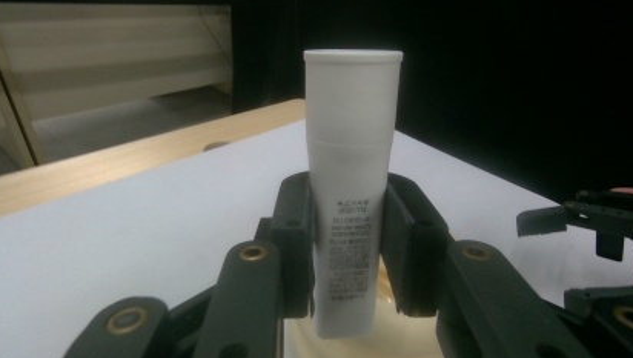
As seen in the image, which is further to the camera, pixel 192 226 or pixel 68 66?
pixel 68 66

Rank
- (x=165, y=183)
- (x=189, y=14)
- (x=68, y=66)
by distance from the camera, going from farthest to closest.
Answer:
(x=189, y=14) > (x=68, y=66) > (x=165, y=183)

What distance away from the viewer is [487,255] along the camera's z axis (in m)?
0.07

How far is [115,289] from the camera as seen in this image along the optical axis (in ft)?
0.81

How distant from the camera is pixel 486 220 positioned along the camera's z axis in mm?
388

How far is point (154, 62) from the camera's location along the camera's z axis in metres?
1.48

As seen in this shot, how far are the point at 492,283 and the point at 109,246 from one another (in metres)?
0.30

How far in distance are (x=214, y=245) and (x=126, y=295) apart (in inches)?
3.05

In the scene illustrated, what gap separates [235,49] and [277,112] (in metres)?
1.03

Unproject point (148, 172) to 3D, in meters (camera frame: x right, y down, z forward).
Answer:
(-0.186, -0.007, 0.366)

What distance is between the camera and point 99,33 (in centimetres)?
126.0

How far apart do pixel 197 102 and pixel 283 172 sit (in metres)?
1.89

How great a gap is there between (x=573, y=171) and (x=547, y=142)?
8.4 cm

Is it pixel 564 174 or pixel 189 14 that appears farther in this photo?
pixel 189 14

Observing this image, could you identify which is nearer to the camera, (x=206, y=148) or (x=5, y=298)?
(x=5, y=298)

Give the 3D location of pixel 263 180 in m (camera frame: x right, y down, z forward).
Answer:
(-0.062, 0.002, 0.387)

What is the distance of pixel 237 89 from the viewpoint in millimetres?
1590

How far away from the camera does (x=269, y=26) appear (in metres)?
1.39

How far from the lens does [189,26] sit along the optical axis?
1526mm

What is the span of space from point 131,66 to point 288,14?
703 mm

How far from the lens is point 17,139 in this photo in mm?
1190

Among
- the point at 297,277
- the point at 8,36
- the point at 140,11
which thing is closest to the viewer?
the point at 297,277

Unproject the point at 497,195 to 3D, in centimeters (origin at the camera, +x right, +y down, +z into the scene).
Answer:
(23.5, 2.2, 43.4)
